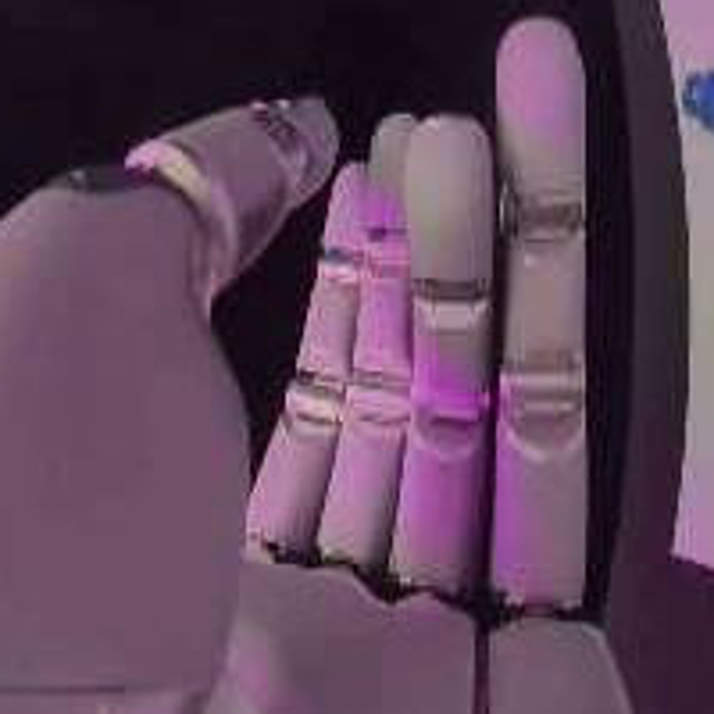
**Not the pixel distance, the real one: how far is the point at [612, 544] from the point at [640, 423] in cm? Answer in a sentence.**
I get 6.3 centimeters.

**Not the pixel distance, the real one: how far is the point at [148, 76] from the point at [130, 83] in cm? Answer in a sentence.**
I get 3.0 centimeters.

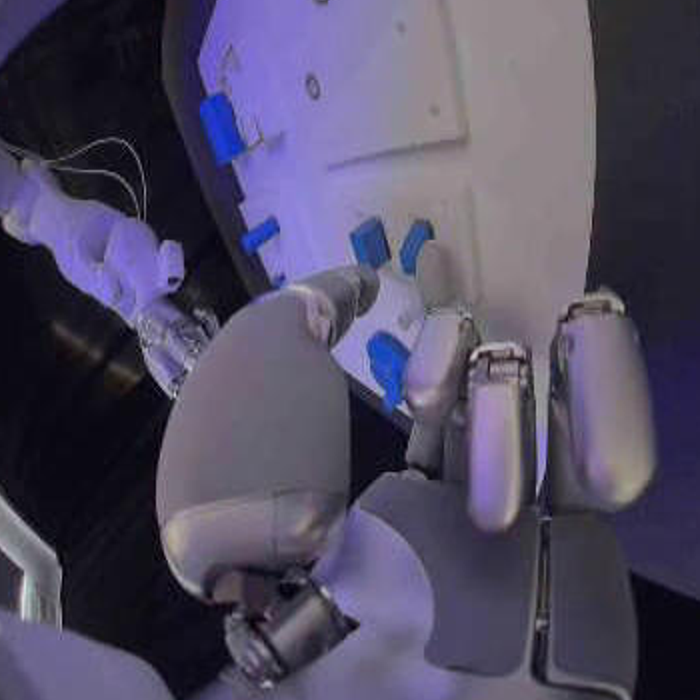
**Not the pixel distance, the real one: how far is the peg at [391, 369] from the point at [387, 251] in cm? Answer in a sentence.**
I get 9.7 centimeters.

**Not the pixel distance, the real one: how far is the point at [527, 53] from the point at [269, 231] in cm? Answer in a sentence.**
I get 25.9 centimeters.

